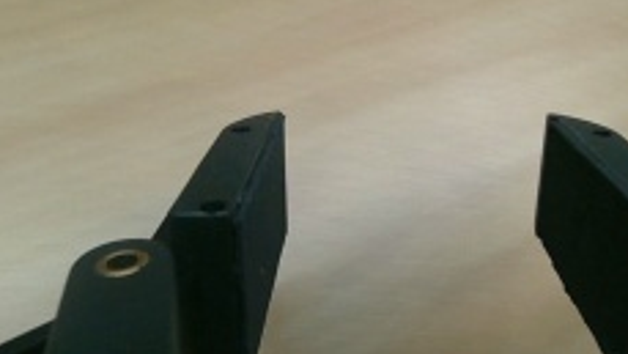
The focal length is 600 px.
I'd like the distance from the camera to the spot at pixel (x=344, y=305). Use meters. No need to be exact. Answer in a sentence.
The distance between the lens and the spot at pixel (x=344, y=305) is 0.13 meters.
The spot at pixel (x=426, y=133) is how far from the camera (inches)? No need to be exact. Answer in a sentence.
In this image, the depth of the spot at pixel (x=426, y=133) is roughly 6 inches.
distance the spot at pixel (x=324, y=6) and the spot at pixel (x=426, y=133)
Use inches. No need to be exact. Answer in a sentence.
The spot at pixel (x=324, y=6) and the spot at pixel (x=426, y=133) are 2 inches apart.
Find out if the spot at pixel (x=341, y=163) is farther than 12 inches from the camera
no
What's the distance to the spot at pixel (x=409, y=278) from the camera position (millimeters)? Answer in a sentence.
From the lens, the spot at pixel (x=409, y=278) is about 136 millimeters away.
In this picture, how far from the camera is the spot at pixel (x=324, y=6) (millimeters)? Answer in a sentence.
Relative to the camera, the spot at pixel (x=324, y=6) sits at a depth of 176 millimeters.
